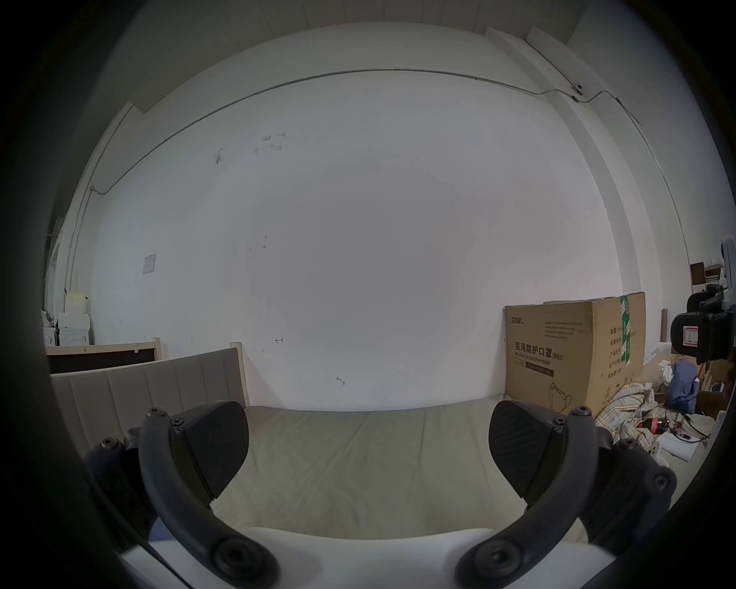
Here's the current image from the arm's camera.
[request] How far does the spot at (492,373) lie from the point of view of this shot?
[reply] ~104.5cm
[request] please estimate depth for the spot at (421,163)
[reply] ~116.8cm
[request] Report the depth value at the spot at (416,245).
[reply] ~112.8cm
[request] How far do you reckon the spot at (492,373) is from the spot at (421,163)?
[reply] ~132.1cm
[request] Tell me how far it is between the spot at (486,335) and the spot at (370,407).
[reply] ~74.1cm
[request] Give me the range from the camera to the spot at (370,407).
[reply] ~106.6cm
